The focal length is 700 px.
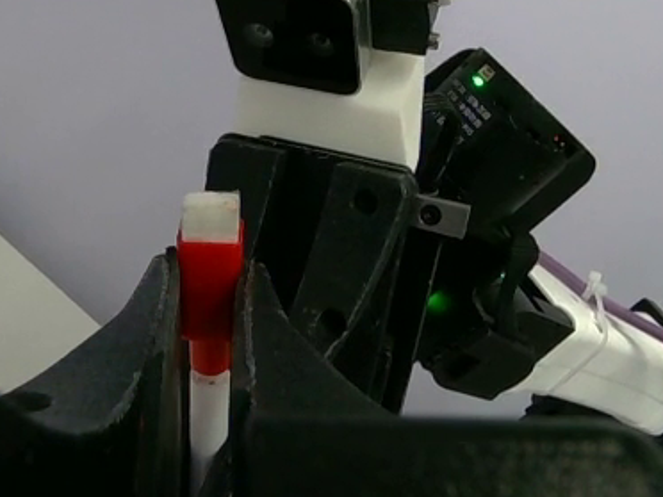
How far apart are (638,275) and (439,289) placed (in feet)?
1.904

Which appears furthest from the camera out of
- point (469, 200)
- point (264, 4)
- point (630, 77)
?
point (630, 77)

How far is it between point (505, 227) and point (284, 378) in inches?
8.76

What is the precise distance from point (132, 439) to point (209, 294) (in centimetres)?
6.7

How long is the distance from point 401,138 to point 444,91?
0.216 ft

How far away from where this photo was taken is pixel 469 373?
31.6 centimetres

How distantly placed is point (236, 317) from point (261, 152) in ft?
0.256

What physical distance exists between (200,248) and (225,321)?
0.055 ft

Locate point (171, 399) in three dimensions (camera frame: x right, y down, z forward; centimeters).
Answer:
(-2.5, 2.3, 10.7)

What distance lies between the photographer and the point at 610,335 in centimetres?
39.8

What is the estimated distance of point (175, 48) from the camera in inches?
28.22

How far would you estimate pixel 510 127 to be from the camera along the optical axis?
0.841ft

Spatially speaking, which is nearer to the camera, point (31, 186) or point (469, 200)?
point (469, 200)

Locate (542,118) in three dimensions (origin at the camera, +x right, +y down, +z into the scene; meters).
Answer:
(0.074, -0.047, 0.255)

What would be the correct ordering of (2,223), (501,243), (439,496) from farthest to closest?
(2,223)
(501,243)
(439,496)

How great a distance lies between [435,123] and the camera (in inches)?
10.37

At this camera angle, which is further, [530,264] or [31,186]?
[31,186]

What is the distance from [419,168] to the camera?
0.266m

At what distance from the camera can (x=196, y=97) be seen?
737 millimetres

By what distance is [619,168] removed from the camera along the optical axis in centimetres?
76.9

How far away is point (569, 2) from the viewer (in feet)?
2.305

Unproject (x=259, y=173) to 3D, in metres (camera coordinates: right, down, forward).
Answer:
(-0.020, -0.021, 0.193)

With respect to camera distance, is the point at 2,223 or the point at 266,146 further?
the point at 2,223
